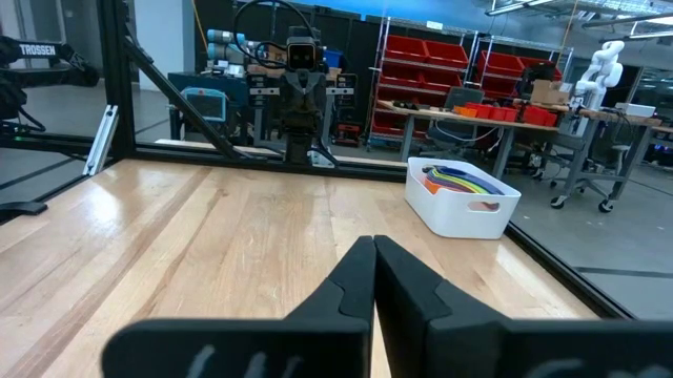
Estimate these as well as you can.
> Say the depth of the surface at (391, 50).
Depth: 3609 mm.
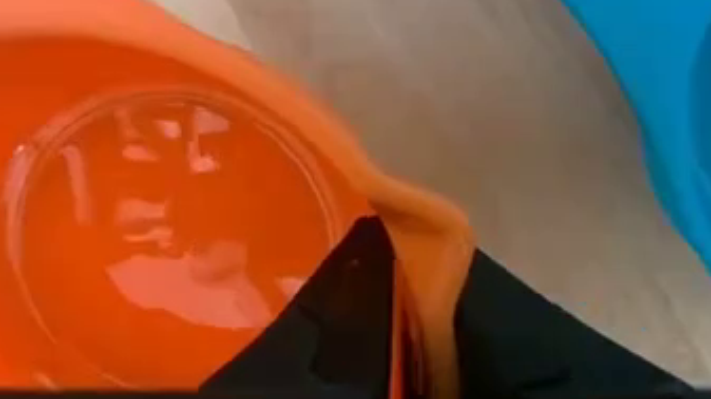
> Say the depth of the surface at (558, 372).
Depth: 62 mm.
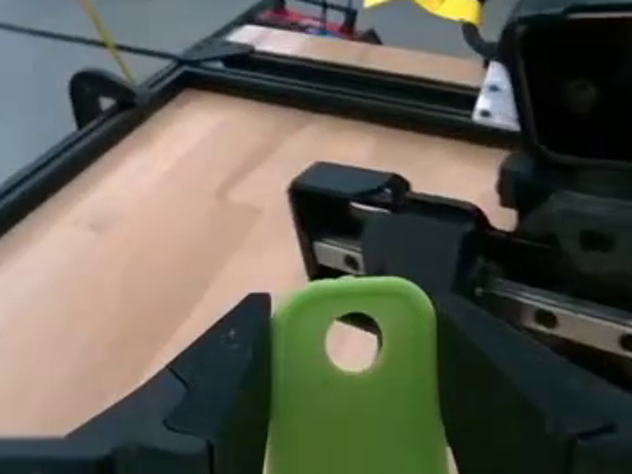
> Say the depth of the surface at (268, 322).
Depth: 94 mm.
